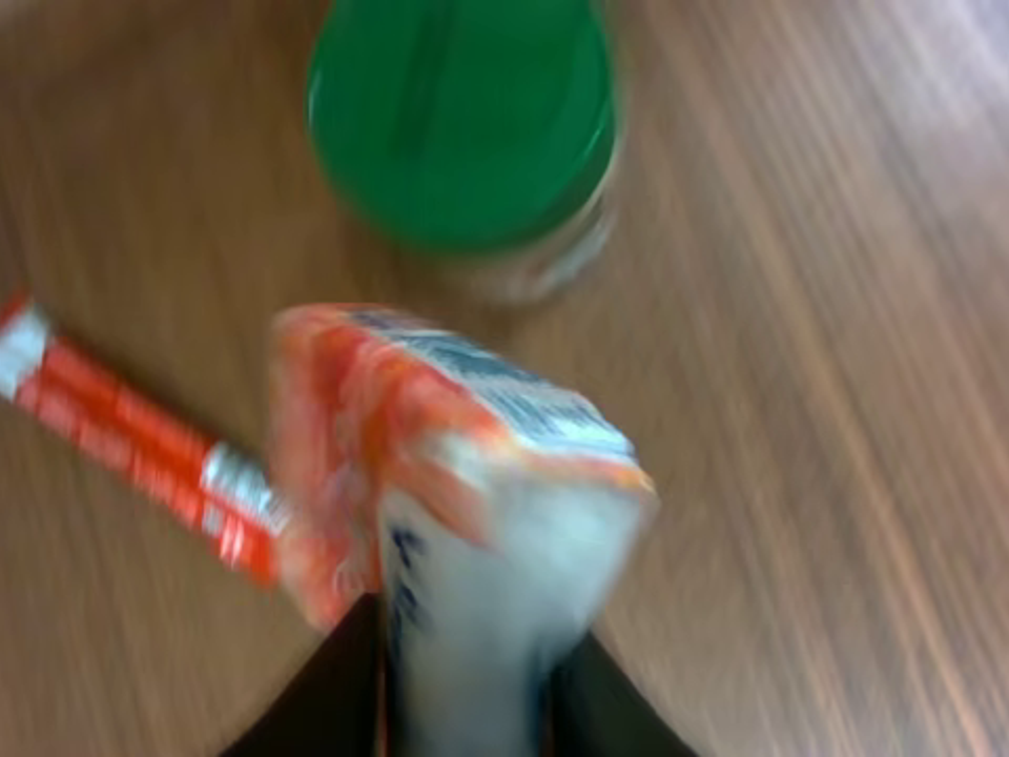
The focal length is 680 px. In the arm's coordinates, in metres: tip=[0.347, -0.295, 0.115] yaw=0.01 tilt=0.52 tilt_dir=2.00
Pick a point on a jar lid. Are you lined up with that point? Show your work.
Jar lid: pixel (459, 85)
Spot straight below the gripper: (557, 502)
Offset right in the picture ≈ -0.010 m
Offset up in the picture ≈ 0.096 m
Picture right, in the arm's axes = (cos(yaw), sin(yaw)) = (cos(0.01), sin(0.01)) = (1.000, 0.010)
Picture up, in the arm's axes = (-sin(yaw), cos(yaw)) = (-0.010, 1.000)
Move = offset right · picture right + offset up · picture up = -0.010 · (1.000, 0.010) + 0.096 · (-0.010, 1.000) = (-0.011, 0.096) m
New position = tip + move = (0.347, -0.295) + (-0.011, 0.096) = (0.336, -0.199) m
Distance to move = √((-0.011)² + 0.096²) = 0.097 m
Lined up (within 0.02 m)? 0.097 ≥ 0.02, so no
